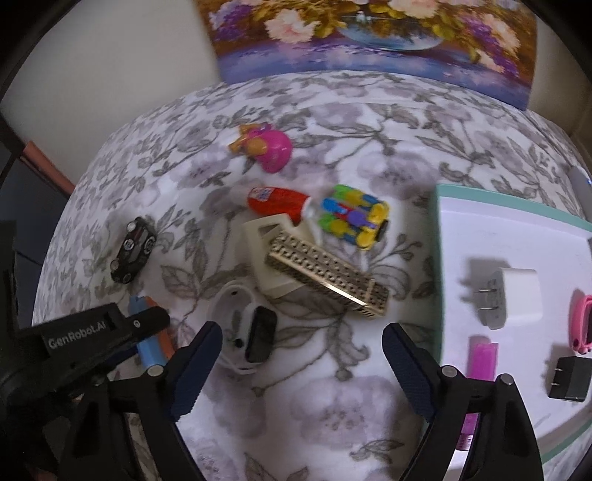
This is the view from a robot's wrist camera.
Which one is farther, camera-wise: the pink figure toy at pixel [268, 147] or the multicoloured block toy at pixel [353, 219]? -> the pink figure toy
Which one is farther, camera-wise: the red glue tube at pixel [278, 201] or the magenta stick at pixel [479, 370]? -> the red glue tube
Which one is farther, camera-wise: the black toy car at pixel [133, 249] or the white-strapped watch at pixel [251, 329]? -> the black toy car
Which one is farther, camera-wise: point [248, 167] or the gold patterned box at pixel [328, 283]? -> point [248, 167]
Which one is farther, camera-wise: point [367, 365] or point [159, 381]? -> point [367, 365]
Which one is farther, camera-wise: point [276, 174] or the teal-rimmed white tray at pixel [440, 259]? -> point [276, 174]
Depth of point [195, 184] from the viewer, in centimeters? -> approximately 22.7 cm
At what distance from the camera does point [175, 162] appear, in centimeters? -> approximately 25.6 cm
